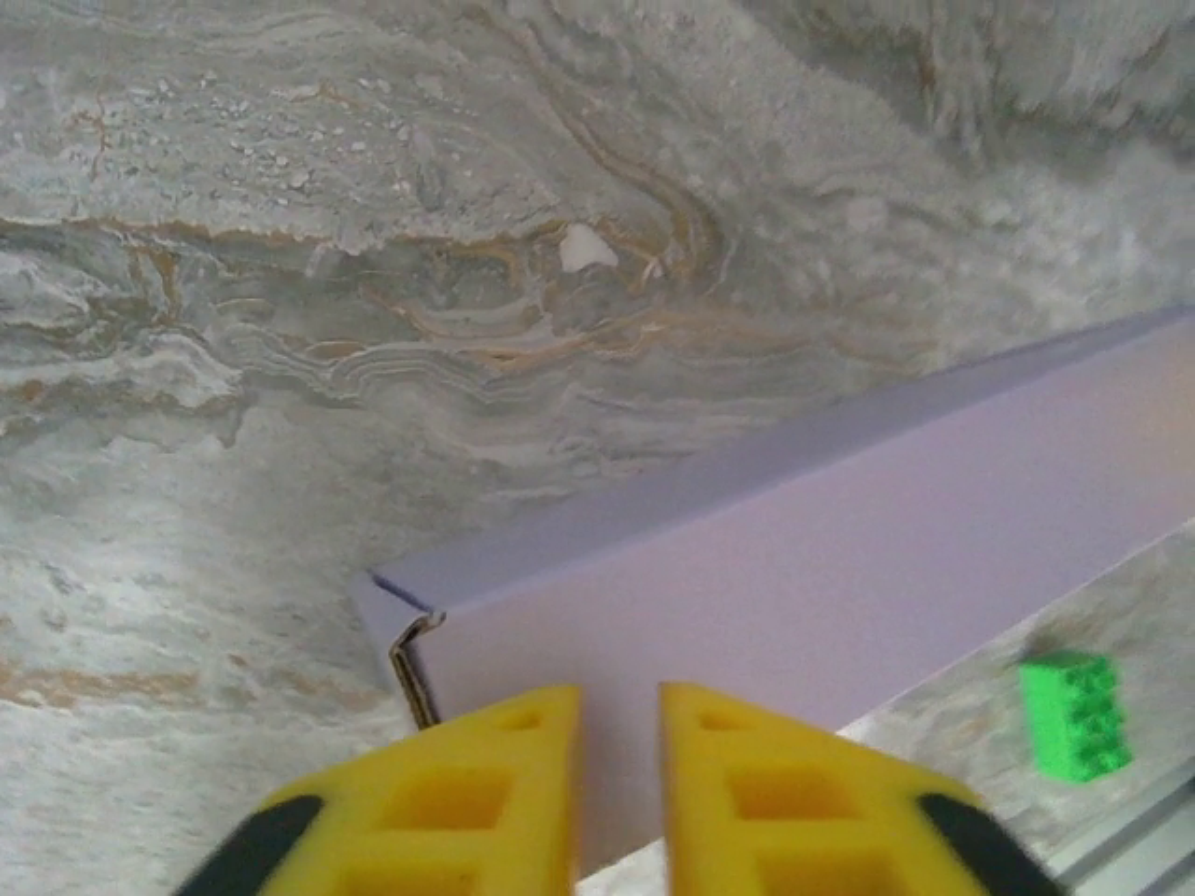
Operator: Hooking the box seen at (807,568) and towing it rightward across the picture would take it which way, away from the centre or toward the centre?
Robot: Away from the centre.
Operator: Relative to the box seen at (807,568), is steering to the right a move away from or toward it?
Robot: Toward.
